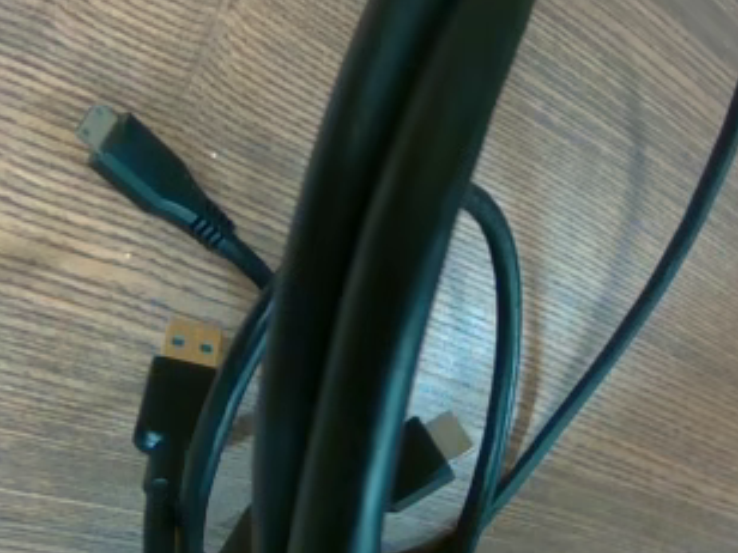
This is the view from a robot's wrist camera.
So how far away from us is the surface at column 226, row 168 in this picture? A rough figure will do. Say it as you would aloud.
Twenty centimetres.
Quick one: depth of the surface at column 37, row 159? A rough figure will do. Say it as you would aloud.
Seventeen centimetres.
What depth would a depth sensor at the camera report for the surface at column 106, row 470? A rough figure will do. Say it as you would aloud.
Twenty centimetres.
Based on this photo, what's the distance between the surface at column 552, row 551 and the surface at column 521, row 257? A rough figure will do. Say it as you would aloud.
Twelve centimetres.
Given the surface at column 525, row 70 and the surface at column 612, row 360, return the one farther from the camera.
The surface at column 612, row 360.
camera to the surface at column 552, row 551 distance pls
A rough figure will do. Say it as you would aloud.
Twenty-nine centimetres.
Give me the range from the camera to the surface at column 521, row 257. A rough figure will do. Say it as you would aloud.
Twenty-five centimetres.
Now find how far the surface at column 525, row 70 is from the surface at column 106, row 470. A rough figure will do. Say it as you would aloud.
Seventeen centimetres.
